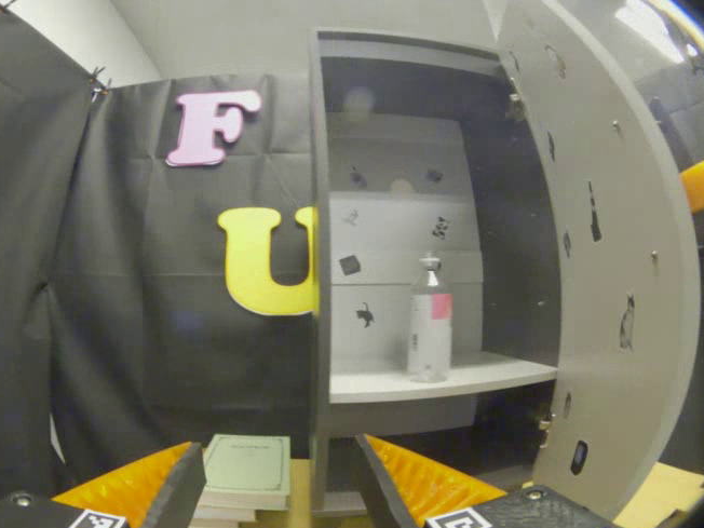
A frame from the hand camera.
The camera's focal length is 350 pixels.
How far is the bottle at column 428, row 319 located from the shelf at column 433, row 379? Report lengths in inches. Roughly is fine. Leave out the unit. 4
For this image, is the camera closer to the bottle at column 428, row 319 or not, when compared with the surface at column 45, row 153? (Y/N) Y
The surface at column 98, row 294 is how far from the camera? Report lengths in inches. Roughly is fine. Leave out the unit. 30
From where the camera is, is the surface at column 144, row 31 the more distant one compared to the shelf at column 433, row 379? (Y/N) Y
How far off is the surface at column 501, row 190 from whoever took this picture? Report lengths in inches. Roughly is fine. Leave out the unit. 27
How much distance separates the camera from the surface at column 383, row 484? Report lengths in inches. Roughly is fine. Leave out the unit. 4
